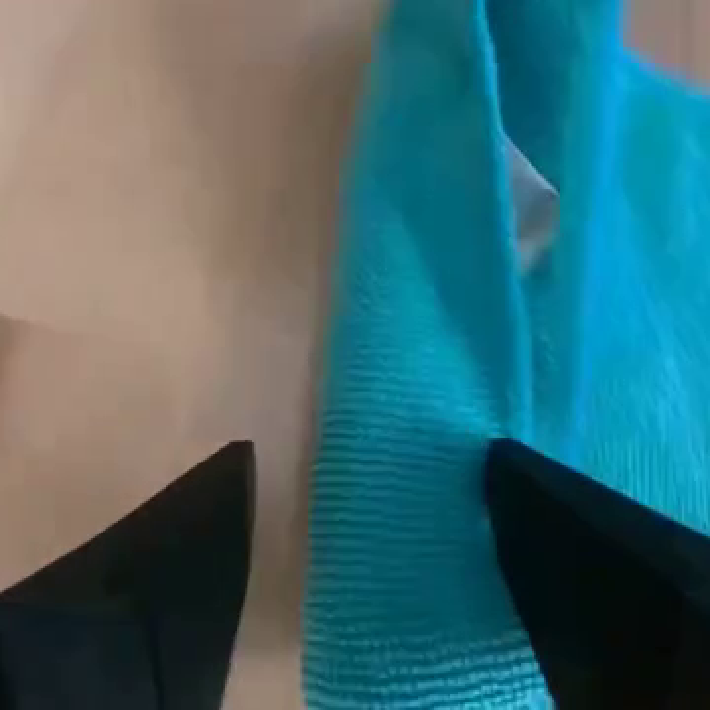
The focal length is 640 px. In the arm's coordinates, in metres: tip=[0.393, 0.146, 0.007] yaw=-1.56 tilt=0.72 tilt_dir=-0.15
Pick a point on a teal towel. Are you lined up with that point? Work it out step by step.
Teal towel: pixel (705, 355)
Spot straight below the gripper: (374, 466)
Offset right in the picture ≈ 0.073 m
Offset up in the picture ≈ 0.025 m
Picture right, in the arm's axes = (cos(yaw), sin(yaw)) = (cos(-1.56), sin(-1.56)) = (0.011, -1.000)
Picture up, in the arm's axes = (-sin(yaw), cos(yaw)) = (1.000, 0.011)
Move = offset right * picture right + offset up * picture up = 0.073 * (0.011, -1.000) + 0.025 * (1.000, 0.011) = (0.026, -0.073) m
Goal = tip + move = (0.393, 0.146) + (0.026, -0.073) = (0.419, 0.073) m
Distance to move = sqrt(0.026^2 + (-0.073)^2) = 0.077 m
Lined up (within 0.02 m)? 0.077 >= 0.02, so no
